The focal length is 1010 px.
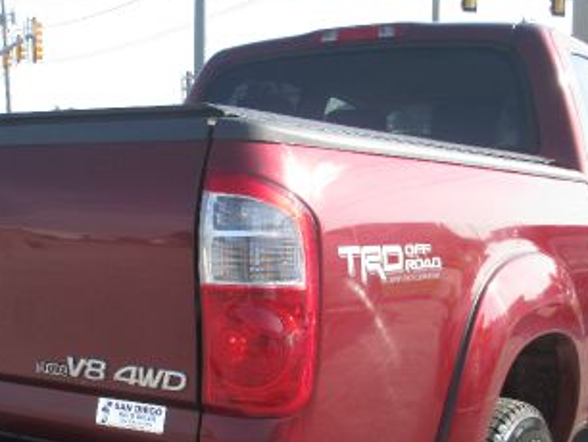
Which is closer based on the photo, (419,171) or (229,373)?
(229,373)

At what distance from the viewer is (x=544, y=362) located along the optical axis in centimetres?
352

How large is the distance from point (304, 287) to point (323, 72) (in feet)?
7.68

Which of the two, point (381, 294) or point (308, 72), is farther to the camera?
point (308, 72)

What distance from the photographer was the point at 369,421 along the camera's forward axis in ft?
7.71

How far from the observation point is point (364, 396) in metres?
2.32

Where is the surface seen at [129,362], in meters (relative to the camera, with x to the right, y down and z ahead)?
(-0.37, 0.32, 2.23)

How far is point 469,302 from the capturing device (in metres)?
2.70

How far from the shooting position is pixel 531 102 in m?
3.90

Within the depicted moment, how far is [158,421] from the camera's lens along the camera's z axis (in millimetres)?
2192

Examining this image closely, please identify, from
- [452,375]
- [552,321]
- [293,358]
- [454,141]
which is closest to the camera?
[293,358]

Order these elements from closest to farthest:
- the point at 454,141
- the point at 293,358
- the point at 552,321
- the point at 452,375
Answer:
the point at 293,358, the point at 452,375, the point at 552,321, the point at 454,141

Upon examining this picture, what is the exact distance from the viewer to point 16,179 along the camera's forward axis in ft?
7.90

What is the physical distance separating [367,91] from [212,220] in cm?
222

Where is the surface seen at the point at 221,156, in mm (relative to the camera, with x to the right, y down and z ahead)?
(-153, -136, 2157)

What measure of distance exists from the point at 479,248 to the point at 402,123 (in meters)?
1.44

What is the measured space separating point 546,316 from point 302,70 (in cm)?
171

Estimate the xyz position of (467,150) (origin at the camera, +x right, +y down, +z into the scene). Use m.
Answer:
(0.50, -0.20, 3.02)

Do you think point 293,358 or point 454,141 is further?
point 454,141

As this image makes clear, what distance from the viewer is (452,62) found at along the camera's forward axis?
4086 millimetres

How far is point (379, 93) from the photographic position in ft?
13.8

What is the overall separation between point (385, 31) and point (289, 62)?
0.46m

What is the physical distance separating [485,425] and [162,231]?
1.11 metres
